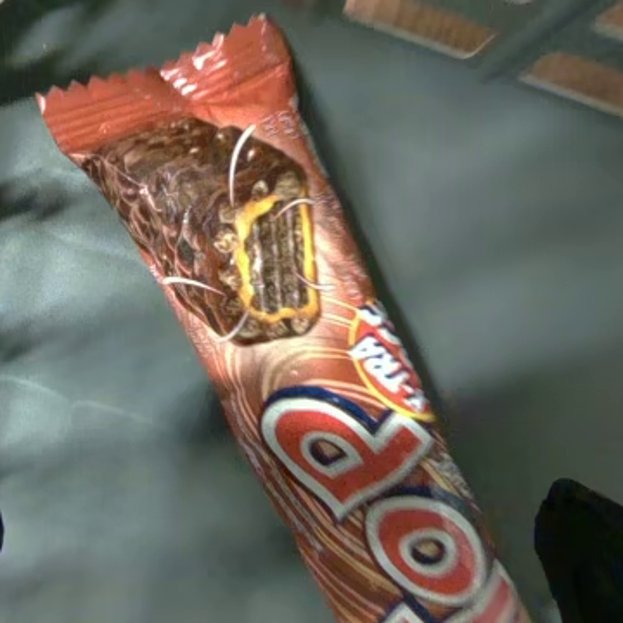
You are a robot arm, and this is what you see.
Q: What about the red snack bar, within 10 cm of the jaw tips? Reply YES or NO.
A: YES
